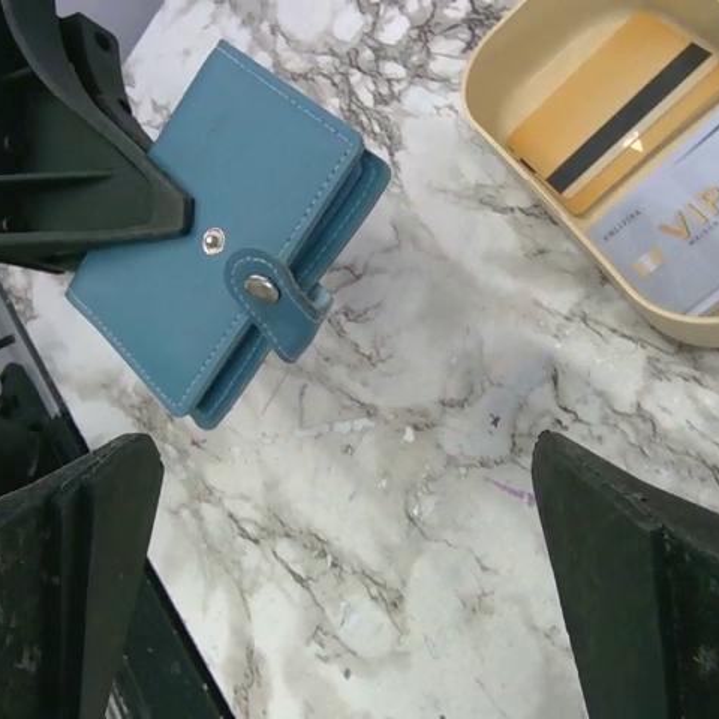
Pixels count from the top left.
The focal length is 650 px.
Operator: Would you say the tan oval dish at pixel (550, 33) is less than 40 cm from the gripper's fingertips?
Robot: Yes.
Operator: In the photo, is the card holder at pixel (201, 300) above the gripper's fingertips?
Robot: Yes.
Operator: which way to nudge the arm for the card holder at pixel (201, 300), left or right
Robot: With the gripper as reference, the card holder at pixel (201, 300) sits to the left.
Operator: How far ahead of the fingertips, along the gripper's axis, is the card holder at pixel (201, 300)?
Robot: Counting only the direction the gripper points, the card holder at pixel (201, 300) is ahead of the jaw tips by 2.6 in.
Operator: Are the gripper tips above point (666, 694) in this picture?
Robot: Yes.
